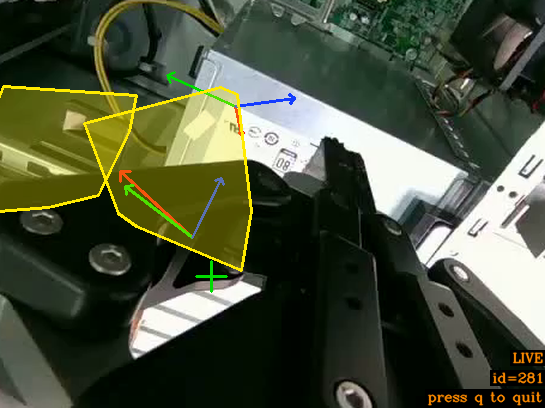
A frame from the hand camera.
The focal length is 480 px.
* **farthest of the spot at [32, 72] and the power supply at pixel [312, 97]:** the spot at [32, 72]
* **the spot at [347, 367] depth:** 68 mm
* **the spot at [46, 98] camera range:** 309 mm
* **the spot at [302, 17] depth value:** 300 mm
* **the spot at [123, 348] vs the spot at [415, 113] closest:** the spot at [123, 348]
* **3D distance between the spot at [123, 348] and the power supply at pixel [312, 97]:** 156 mm
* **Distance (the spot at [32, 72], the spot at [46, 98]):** 34 mm
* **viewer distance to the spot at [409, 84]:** 319 mm
